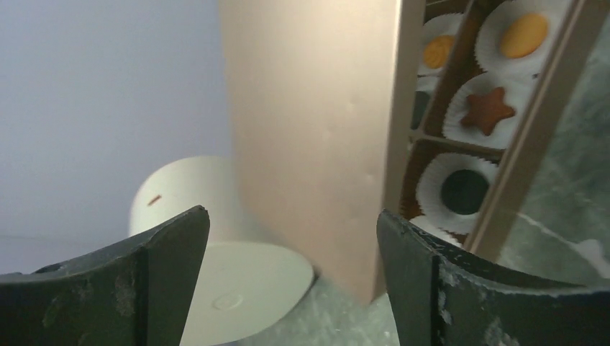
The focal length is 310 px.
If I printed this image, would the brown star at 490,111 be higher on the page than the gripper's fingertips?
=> Yes.
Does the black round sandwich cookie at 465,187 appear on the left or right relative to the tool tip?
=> Right, no doubt.
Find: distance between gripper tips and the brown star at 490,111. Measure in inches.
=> It's 10.4 inches.
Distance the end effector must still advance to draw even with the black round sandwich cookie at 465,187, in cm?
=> Looks like 10.5 centimetres.
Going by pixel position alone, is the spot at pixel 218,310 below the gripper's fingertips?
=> Yes.
